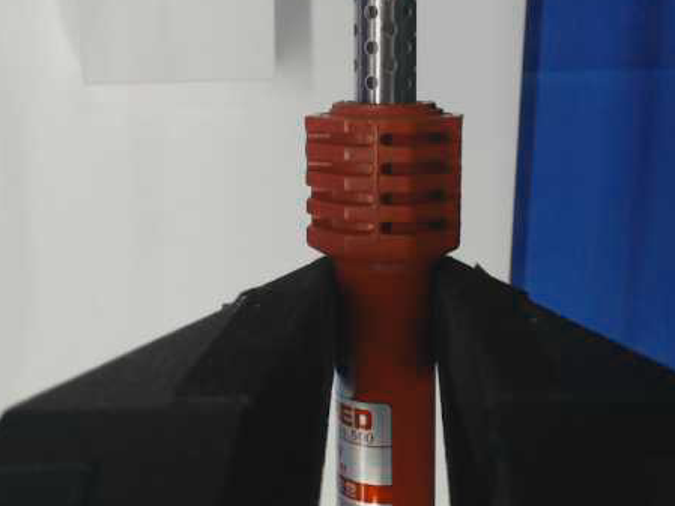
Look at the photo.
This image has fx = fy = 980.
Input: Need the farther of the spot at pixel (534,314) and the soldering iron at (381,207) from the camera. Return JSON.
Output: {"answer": "soldering iron at (381,207)"}
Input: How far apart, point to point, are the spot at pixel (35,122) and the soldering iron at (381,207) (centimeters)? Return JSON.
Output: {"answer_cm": 19}
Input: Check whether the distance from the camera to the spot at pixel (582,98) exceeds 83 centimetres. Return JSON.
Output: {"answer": false}
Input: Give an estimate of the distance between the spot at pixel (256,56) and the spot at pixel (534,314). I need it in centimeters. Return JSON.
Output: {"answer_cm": 21}
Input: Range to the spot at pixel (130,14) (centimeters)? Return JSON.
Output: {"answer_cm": 29}
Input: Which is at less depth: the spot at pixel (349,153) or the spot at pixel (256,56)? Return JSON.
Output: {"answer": "spot at pixel (349,153)"}
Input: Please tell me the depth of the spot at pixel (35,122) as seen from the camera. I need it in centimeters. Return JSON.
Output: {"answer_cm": 31}
